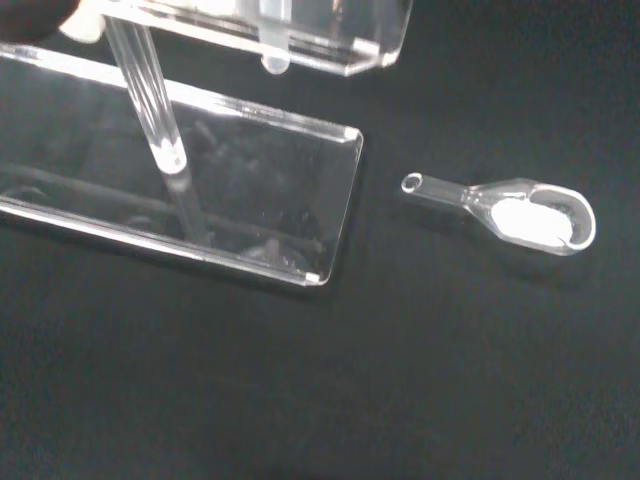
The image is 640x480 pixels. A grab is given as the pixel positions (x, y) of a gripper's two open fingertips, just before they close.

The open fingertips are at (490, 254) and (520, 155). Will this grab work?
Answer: Yes

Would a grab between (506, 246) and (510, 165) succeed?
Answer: Yes

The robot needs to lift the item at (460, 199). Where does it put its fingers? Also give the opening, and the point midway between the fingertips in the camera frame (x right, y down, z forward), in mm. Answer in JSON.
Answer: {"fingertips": [[499, 242], [521, 169]], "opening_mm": 48, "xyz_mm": [105, -20, 342]}

